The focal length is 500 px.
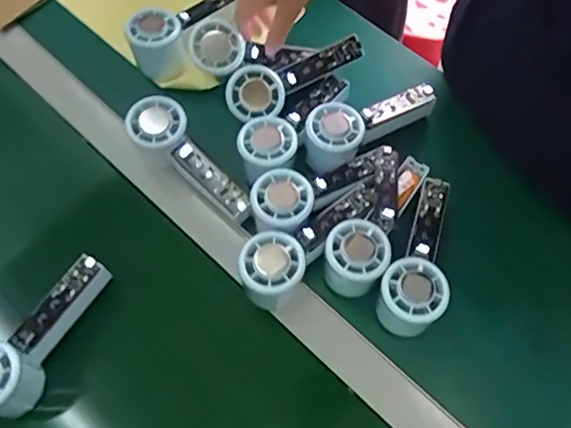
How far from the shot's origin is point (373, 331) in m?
0.515

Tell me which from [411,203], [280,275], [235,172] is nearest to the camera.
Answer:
[280,275]

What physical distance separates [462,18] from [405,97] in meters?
0.098

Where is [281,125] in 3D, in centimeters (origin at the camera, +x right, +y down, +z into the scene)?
(-0.2, -8.9, 49.8)

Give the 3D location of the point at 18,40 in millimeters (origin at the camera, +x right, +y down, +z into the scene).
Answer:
(-318, -210, 630)

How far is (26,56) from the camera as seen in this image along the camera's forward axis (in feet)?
2.105

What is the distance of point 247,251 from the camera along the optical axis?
444mm

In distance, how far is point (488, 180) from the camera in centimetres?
50.9

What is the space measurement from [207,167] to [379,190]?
0.561 ft

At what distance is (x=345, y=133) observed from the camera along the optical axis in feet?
1.592

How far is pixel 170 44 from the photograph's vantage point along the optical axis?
0.549m

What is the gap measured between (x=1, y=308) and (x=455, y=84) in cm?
55.4

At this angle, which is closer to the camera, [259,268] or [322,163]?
[259,268]

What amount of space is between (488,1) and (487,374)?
37.2 cm

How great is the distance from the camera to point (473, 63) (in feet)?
1.669

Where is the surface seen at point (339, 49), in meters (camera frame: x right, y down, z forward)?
(0.059, -0.174, 0.518)

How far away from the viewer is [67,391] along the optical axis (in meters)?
0.527

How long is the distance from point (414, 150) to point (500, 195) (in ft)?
0.346

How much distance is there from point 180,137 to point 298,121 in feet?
0.389

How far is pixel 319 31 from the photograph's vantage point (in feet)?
2.025

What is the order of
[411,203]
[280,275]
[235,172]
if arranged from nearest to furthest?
1. [280,275]
2. [411,203]
3. [235,172]

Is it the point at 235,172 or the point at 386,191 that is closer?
the point at 386,191

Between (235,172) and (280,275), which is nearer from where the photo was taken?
(280,275)
